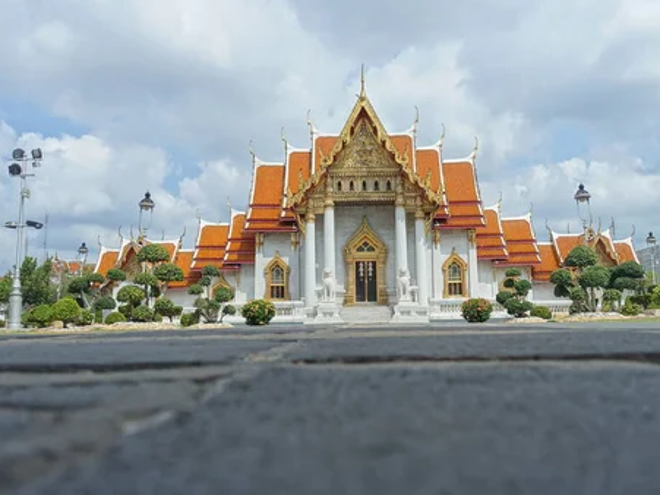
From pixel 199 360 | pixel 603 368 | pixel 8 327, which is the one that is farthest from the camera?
pixel 8 327

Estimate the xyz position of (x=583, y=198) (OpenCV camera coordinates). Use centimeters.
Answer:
(1055, -205, 2440)

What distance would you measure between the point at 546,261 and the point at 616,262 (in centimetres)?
319

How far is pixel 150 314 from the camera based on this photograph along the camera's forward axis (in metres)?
18.5

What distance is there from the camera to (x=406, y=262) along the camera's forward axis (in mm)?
19103

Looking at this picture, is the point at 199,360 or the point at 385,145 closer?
the point at 199,360

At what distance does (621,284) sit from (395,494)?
21287mm

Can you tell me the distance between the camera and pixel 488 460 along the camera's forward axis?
55cm

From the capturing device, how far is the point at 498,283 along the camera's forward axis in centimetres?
2270

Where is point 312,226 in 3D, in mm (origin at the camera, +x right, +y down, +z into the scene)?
(-563, -701, 19777)

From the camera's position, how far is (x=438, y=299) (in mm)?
20339

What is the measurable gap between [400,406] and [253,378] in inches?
14.6

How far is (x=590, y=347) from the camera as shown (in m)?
1.57

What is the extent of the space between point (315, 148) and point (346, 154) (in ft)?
13.0

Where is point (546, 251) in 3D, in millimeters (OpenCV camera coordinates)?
(9650, 158, 26181)

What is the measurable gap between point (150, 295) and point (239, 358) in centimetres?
2017

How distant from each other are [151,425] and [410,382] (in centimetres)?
46

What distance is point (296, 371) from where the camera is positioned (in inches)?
47.2

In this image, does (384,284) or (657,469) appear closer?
(657,469)

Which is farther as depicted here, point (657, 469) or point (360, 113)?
point (360, 113)

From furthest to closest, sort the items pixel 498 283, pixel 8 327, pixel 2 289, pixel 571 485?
pixel 2 289 → pixel 498 283 → pixel 8 327 → pixel 571 485

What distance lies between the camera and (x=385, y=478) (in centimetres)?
51

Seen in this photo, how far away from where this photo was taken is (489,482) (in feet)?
1.62
